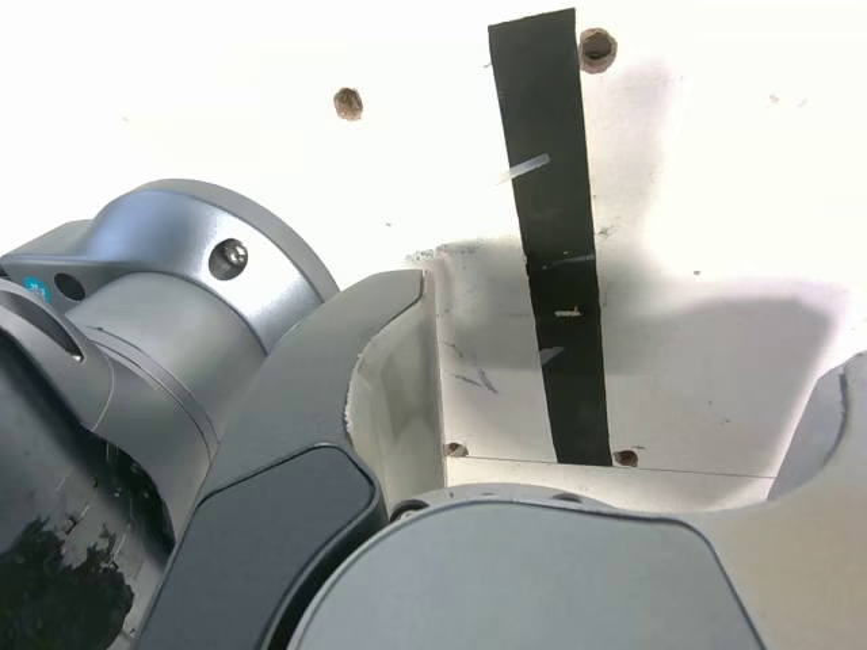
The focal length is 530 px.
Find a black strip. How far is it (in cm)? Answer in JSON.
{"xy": [534, 50], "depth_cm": 12.4}
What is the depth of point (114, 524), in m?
0.12
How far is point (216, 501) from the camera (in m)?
0.07
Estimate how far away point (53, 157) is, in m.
0.18
